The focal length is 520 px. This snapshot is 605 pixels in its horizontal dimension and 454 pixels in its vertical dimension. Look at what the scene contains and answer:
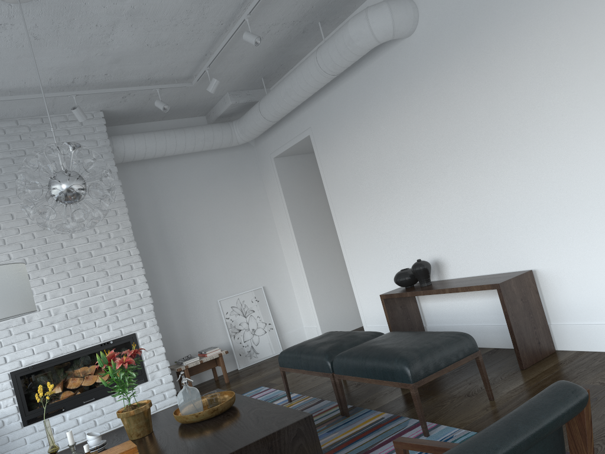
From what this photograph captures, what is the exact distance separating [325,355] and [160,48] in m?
2.96

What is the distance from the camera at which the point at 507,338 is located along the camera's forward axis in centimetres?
420

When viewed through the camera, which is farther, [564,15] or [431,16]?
[431,16]

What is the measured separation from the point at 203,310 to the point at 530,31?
4610 millimetres

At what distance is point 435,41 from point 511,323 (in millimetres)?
2255

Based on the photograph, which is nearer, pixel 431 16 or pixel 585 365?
pixel 585 365

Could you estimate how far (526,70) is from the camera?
11.8 ft

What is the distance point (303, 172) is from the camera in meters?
6.97

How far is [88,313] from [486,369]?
374cm

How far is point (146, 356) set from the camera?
5.41 m

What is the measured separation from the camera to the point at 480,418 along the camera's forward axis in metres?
3.02

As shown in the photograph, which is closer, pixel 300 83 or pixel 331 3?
pixel 331 3

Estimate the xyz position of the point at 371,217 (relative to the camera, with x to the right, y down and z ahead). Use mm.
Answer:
(707, -99, 5335)

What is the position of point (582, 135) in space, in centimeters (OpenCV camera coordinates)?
(180, -59, 337)

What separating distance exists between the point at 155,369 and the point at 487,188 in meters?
3.71

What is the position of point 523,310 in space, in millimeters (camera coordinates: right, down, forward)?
(1570, 593, 3717)

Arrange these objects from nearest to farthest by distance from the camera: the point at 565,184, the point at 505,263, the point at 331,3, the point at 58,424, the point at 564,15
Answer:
the point at 564,15
the point at 565,184
the point at 505,263
the point at 331,3
the point at 58,424

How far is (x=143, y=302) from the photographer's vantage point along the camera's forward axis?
18.0ft

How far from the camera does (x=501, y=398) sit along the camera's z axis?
10.6 feet

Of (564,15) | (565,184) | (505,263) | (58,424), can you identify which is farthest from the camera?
(58,424)

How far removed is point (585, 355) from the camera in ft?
11.7

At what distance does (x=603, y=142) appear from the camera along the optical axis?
10.7 ft

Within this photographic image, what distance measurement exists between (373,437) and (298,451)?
0.75 metres
